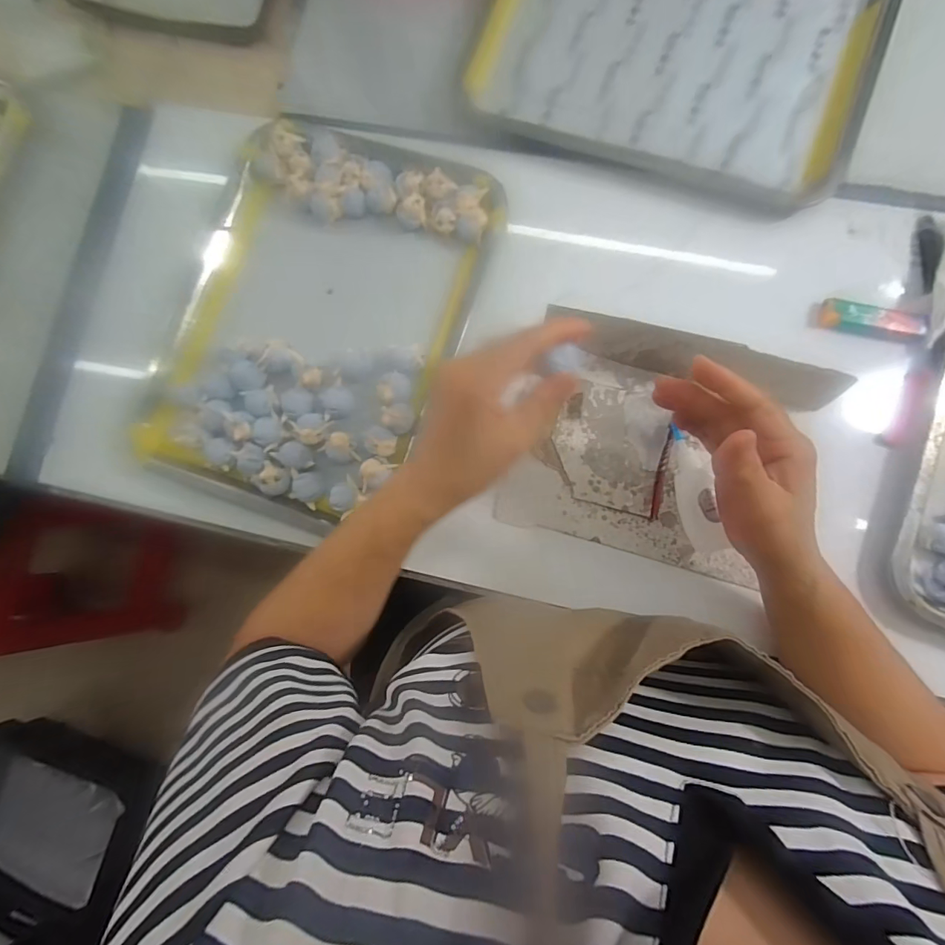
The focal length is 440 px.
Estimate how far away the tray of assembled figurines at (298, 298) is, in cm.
38.9
